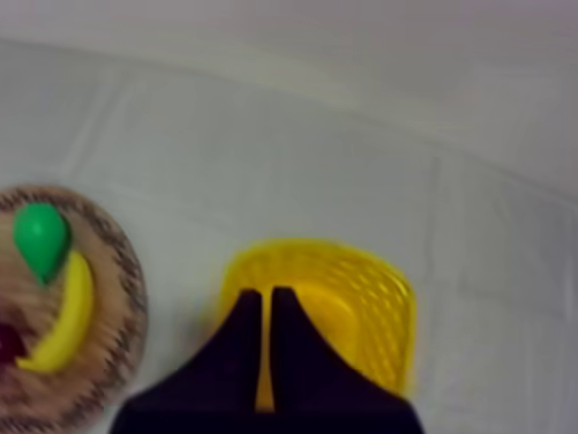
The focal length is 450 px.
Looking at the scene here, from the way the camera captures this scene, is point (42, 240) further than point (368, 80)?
No

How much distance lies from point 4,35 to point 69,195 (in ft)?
1.17

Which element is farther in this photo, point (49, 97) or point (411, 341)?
point (49, 97)

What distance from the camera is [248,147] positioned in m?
0.56

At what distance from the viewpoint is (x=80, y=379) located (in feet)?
1.40

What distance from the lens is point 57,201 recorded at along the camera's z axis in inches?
19.37

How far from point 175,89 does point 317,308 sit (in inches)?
13.58

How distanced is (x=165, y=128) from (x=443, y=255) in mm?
390

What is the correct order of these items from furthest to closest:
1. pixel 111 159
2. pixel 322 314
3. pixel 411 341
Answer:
pixel 111 159 > pixel 322 314 > pixel 411 341

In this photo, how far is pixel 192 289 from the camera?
0.49 metres

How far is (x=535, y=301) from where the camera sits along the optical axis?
1.753 ft

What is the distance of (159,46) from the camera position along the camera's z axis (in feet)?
1.92

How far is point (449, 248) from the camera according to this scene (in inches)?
21.51

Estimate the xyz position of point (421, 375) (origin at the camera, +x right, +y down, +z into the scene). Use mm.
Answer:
(154, 184, 481)

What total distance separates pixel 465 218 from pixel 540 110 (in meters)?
0.18

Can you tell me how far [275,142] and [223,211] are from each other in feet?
0.38

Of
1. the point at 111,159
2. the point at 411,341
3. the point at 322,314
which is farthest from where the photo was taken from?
the point at 111,159

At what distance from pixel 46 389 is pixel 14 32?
54.9cm

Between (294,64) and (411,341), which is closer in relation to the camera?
(411,341)

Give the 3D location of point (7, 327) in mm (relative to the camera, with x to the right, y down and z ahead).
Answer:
(-308, 121, 411)

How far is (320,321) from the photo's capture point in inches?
19.20

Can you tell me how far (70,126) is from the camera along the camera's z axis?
21.38 inches

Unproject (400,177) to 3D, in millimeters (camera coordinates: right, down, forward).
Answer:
(147, -52, 576)
